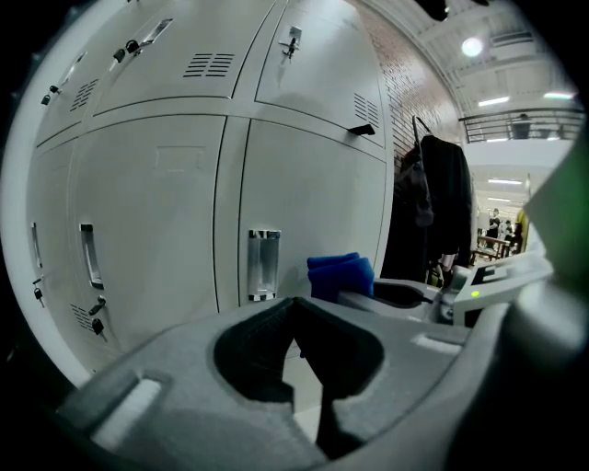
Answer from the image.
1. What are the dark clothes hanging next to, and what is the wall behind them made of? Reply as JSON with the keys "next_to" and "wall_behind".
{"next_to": "lockers", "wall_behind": "brick"}
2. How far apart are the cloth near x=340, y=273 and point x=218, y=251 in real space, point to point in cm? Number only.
15.4
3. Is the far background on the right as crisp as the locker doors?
No, it's blurrier.
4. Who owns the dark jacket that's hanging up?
Can't tell from the photo.
